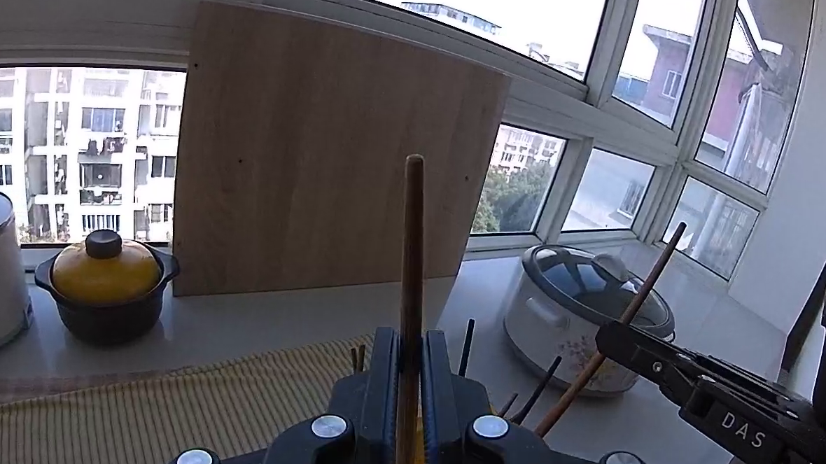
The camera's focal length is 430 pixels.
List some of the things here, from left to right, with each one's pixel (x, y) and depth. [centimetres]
black pot with yellow lid: [107, 289], 40.9 cm
wooden board: [297, 134], 58.7 cm
white slow cooker: [558, 305], 56.6 cm

